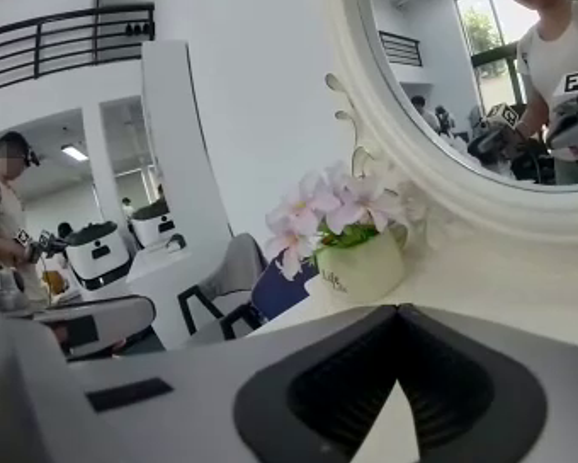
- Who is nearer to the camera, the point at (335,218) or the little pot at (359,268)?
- The point at (335,218)
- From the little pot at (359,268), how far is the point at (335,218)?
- About 9 cm
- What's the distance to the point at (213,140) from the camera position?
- About 126 cm
